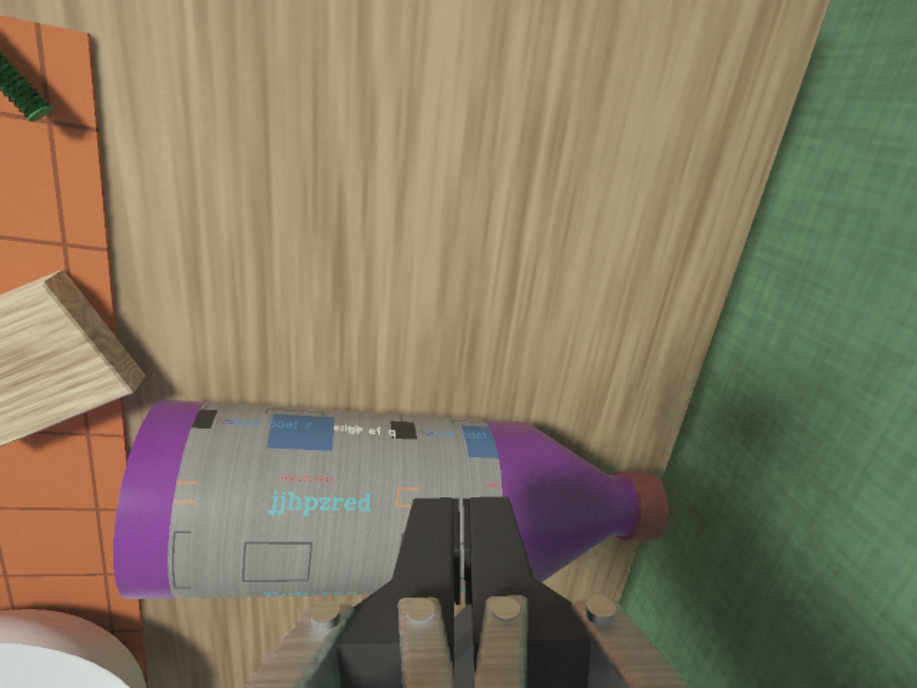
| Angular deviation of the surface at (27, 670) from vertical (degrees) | 90 |
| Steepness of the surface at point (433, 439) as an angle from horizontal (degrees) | 82 |
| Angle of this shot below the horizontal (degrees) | 62 |
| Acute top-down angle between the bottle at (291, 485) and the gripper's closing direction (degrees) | 12 |
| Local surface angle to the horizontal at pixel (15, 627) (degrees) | 72 |
